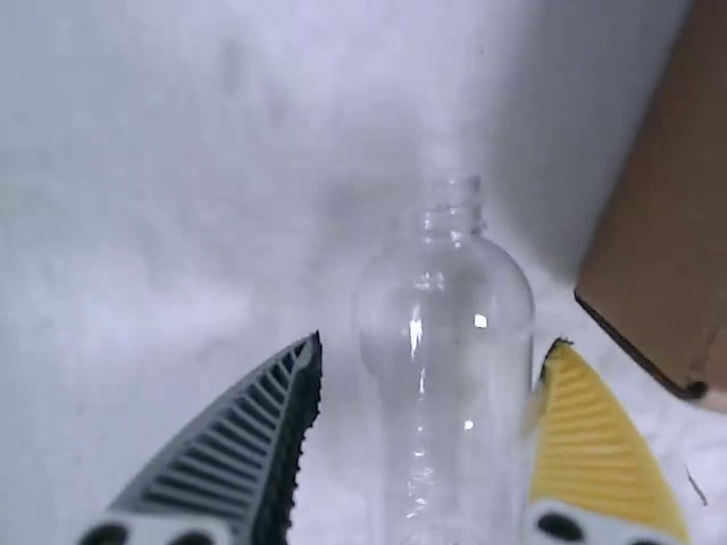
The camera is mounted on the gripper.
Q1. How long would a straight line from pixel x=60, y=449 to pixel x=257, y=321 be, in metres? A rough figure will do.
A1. 0.07 metres

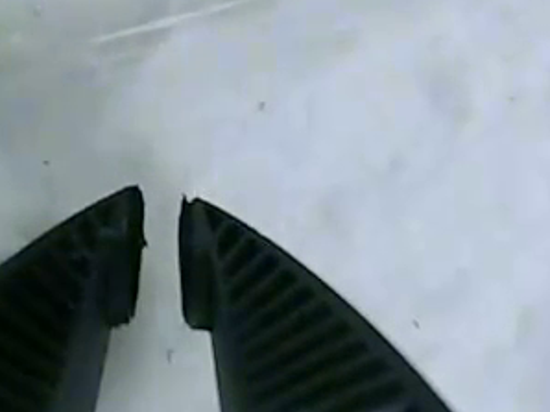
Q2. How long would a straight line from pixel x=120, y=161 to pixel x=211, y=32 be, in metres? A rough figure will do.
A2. 0.03 metres

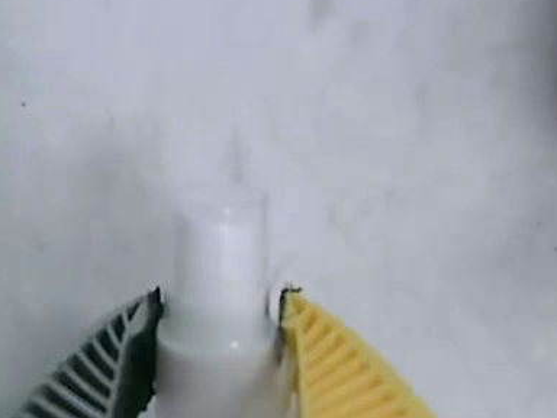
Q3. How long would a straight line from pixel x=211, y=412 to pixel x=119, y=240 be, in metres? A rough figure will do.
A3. 0.07 metres

